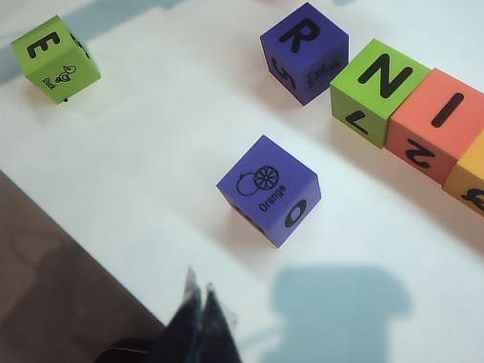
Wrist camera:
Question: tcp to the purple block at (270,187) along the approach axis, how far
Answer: 18cm.

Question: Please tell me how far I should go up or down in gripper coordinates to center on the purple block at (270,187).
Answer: Down 11cm.

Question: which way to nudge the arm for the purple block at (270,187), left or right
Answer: Right.

